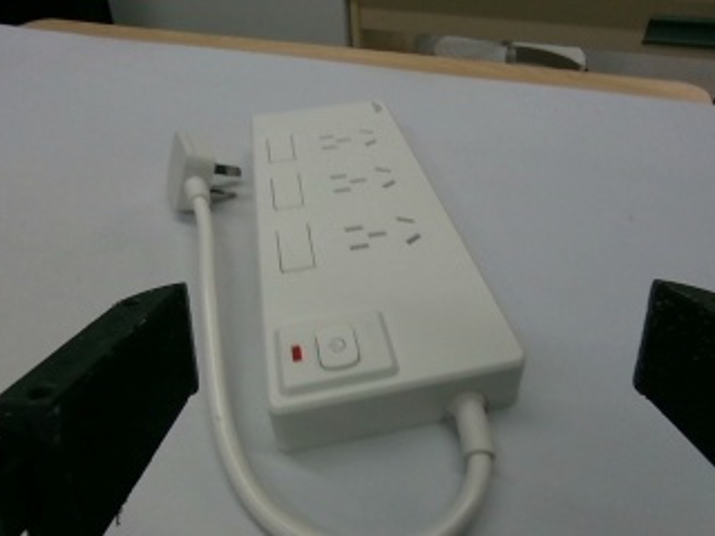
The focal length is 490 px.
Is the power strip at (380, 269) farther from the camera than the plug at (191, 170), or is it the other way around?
the plug
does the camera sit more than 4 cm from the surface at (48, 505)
yep
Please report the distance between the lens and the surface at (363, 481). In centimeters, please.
about 15.6 cm
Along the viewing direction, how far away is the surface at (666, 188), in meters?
about 0.267 m
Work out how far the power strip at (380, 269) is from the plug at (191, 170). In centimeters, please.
about 12.2 cm
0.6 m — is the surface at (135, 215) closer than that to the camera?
yep
